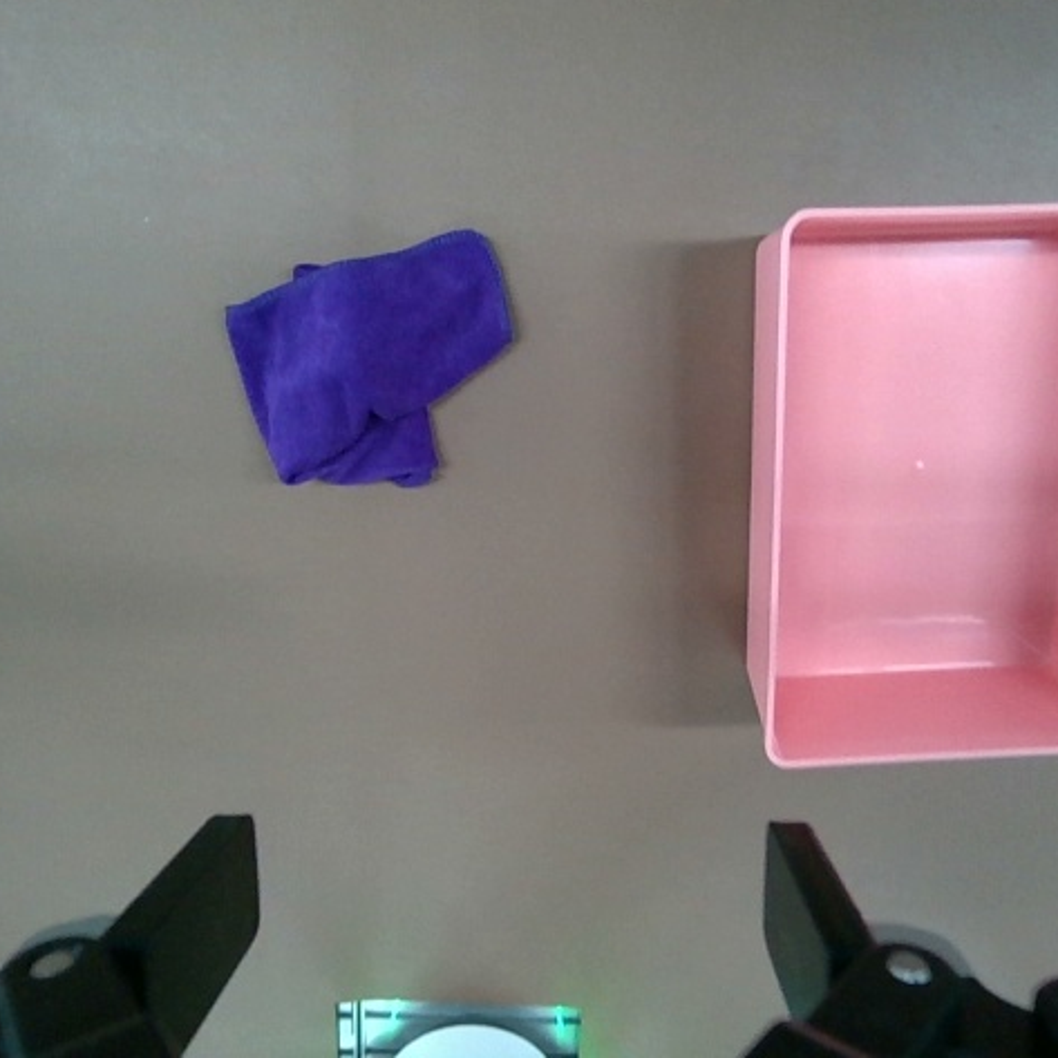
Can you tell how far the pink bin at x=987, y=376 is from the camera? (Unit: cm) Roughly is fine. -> 56cm.
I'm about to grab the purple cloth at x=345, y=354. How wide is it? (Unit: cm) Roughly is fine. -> 17cm.
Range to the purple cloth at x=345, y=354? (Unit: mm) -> 510mm.
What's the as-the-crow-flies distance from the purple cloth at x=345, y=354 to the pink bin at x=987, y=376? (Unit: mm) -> 404mm.
